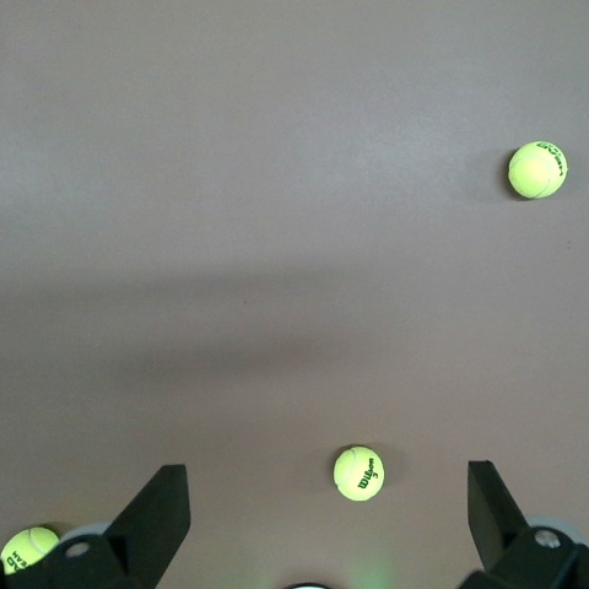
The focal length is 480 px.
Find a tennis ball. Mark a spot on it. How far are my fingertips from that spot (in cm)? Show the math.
Where the fingertips would meet: pixel (328, 469), depth: about 16.4 cm
Tennis ball: pixel (538, 165), depth: about 55.0 cm
Ahead = object depth - fingertip depth = 55.0 - 16.4 = 38.6 cm
Right of the fingertips: about 21.8 cm
Down from the fingertips: about -21.3 cm
Distance = sqrt(ahead^2 + right^2 + down^2) = sqrt(38.6^2 + 21.8^2 + (-21.3)^2) = 49.2 cm
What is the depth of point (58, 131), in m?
0.57
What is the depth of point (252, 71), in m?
0.57
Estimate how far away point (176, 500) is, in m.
0.14
